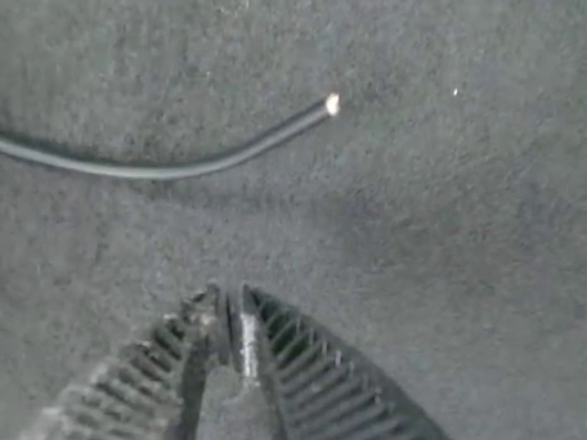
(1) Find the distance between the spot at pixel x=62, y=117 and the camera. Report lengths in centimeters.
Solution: Depth: 15 cm.
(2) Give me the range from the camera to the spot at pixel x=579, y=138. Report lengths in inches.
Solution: Around 6 in.
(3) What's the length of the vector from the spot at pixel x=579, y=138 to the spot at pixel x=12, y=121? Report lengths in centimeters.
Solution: About 15 cm apart.
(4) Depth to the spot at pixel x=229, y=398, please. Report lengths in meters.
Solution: Close to 0.17 m.
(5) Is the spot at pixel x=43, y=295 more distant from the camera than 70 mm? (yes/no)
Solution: yes
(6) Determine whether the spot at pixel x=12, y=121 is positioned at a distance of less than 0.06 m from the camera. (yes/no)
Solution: no
